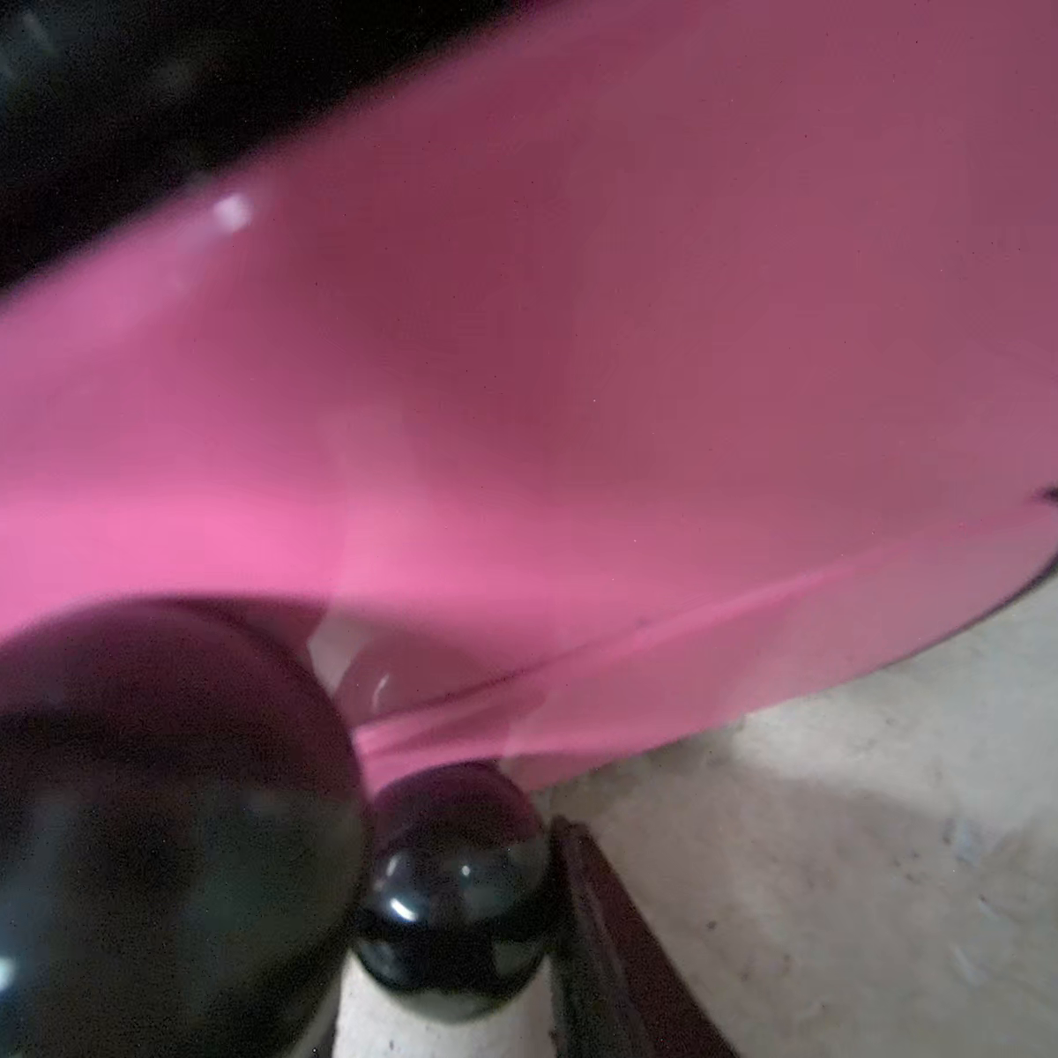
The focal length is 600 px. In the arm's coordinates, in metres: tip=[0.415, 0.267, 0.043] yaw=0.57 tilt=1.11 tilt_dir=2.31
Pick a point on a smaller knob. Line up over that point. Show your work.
Smaller knob: pixel (453, 907)
Spot straight below the gripper: (452, 863)
Gap right in the picture ≈ 0.005 m
Gap up in the picture ≈ -0.007 m
Picture right, in the arm's axes = (cos(yaw), sin(yaw)) = (cos(0.57), sin(0.57)) = (0.842, 0.540)
Picture up, in the arm's axes = (-sin(yaw), cos(yaw)) = (-0.540, 0.842)
Move = gap right · picture right + gap up · picture up = 0.005 · (0.842, 0.540) + (-0.007) · (-0.540, 0.842) = (0.008, -0.003) m
New position = tip + move = (0.415, 0.267) + (0.008, -0.003) = (0.423, 0.264) m
Distance to move = √(0.008² + (-0.003)²) = 0.009 m
Lined up before the move (within 0.02 m)? 0.009 < 0.02, so yes
